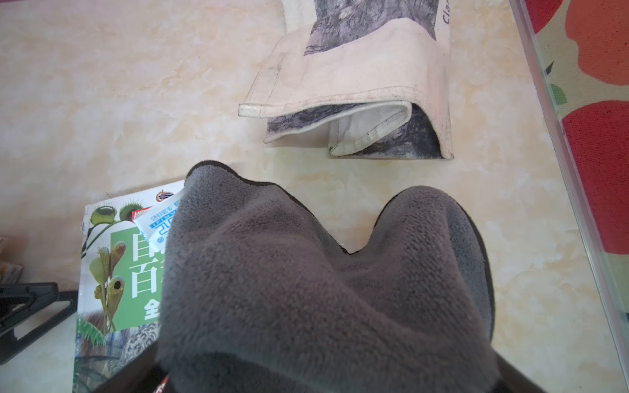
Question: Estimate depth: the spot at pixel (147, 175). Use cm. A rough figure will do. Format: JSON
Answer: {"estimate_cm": 31}

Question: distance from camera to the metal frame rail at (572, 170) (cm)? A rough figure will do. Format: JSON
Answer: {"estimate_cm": 27}

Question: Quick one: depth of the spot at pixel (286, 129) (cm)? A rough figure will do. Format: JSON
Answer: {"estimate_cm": 27}

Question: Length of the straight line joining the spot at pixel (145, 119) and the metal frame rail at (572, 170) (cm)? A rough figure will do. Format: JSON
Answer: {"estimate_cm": 58}

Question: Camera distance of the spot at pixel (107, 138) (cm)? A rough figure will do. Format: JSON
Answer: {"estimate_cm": 33}

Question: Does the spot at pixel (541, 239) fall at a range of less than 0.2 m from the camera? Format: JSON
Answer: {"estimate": false}

